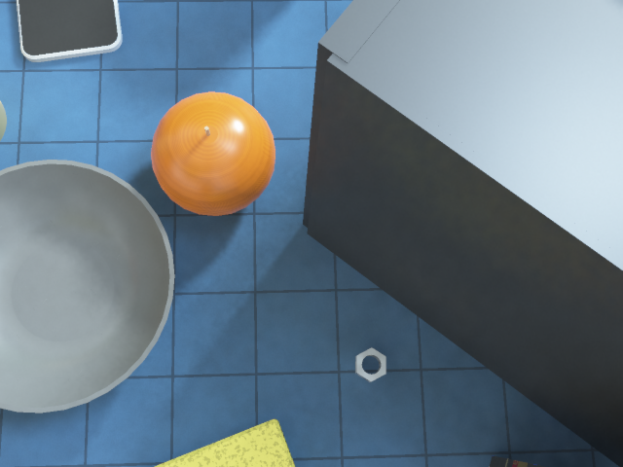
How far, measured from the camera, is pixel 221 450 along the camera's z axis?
453 mm

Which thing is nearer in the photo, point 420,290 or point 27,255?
point 420,290

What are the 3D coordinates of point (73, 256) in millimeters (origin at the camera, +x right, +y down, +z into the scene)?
(-161, 15, 512)

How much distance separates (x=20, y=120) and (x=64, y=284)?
0.413ft

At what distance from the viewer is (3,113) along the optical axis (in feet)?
1.73

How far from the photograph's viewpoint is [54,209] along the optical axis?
0.51 metres

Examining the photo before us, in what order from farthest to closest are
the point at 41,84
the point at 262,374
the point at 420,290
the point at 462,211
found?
the point at 41,84 → the point at 262,374 → the point at 420,290 → the point at 462,211

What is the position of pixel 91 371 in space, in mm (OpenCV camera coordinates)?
(-140, 88, 482)

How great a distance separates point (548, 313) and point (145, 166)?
0.31m

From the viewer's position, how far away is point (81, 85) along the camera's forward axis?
0.55 meters

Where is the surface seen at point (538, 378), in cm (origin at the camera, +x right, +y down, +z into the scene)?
(13.3, 8.5, 44.2)

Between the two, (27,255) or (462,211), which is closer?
(462,211)

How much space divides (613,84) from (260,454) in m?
0.30

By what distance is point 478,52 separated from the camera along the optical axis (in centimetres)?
26.9

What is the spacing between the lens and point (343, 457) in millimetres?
491

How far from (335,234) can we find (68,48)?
242 mm

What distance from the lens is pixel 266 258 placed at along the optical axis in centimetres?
52.0

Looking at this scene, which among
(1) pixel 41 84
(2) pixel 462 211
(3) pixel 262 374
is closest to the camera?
(2) pixel 462 211

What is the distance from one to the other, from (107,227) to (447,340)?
0.795 feet

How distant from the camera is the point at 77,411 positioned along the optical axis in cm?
49.2

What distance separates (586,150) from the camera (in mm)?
262

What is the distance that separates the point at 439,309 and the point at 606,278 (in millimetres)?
198

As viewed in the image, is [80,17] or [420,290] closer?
[420,290]
